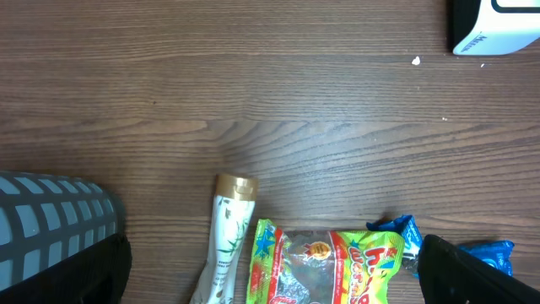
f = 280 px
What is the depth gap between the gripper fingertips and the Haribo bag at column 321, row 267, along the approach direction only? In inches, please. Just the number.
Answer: 5.8
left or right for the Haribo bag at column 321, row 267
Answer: right
